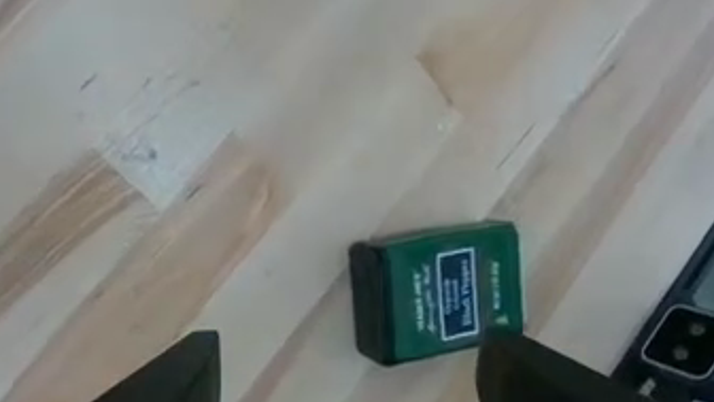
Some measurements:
Q: Is the point at (x=372, y=183) nearer the camera than the point at (x=149, y=277) is?
A: no
Q: The point at (x=615, y=239): how much farther than the point at (x=268, y=188) in m?
A: 0.106 m
Q: need distance the point at (x=268, y=188) to the point at (x=372, y=183)
[m]
A: 0.055 m
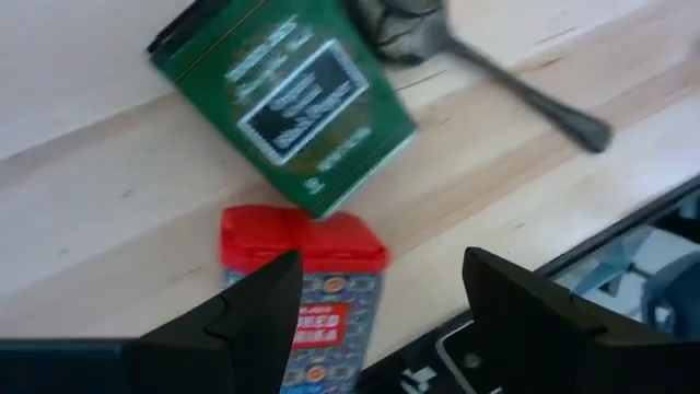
Q: Is the point at (x=433, y=311) nearer the camera than the point at (x=298, y=240) is?
A: no
Q: The point at (x=57, y=316): how much farther than the point at (x=538, y=311) in m?
A: 0.079 m
Q: need distance the point at (x=503, y=238) to the point at (x=225, y=246)
[m]
A: 0.169 m
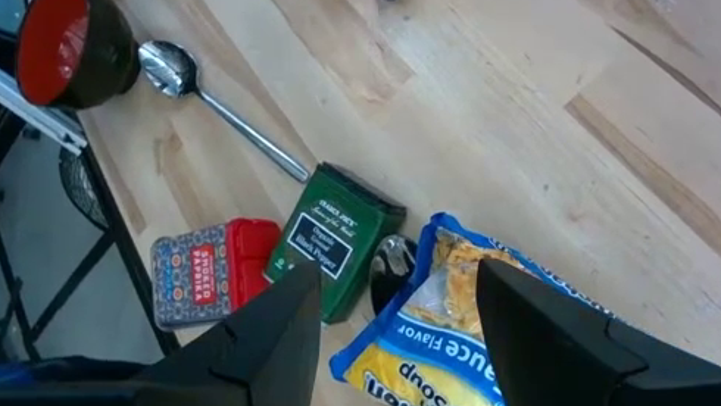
Q: Is the point at (x=211, y=161) nearer the camera than the point at (x=595, y=359) is?
A: no
Q: The point at (x=18, y=159): how much farther than the point at (x=271, y=47) in m?
A: 1.924 m
Q: need distance the point at (x=109, y=165) to the point at (x=595, y=359)
[m]
A: 0.476 m
